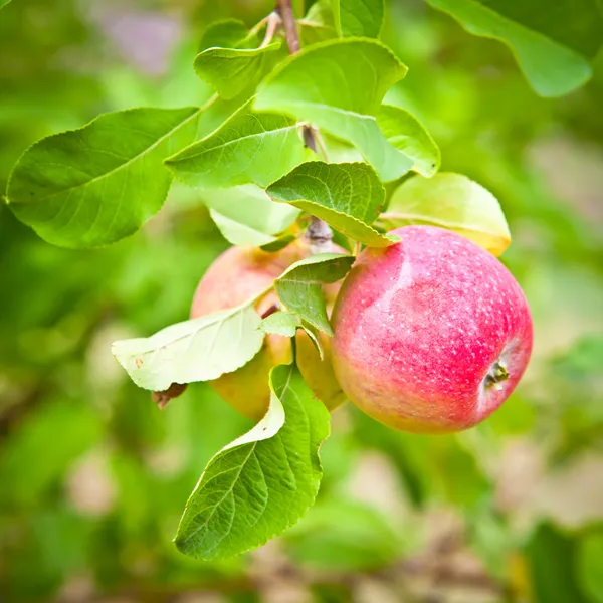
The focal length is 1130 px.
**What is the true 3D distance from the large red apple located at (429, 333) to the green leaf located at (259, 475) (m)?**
~0.075 m

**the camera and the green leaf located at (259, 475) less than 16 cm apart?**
no

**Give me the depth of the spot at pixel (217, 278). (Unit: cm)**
The spot at pixel (217, 278) sits about 44.1 cm away.

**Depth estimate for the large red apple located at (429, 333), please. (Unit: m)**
Looks like 0.383 m.

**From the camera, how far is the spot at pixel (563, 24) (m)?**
Maybe 0.493 m.

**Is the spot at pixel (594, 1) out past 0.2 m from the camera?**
yes

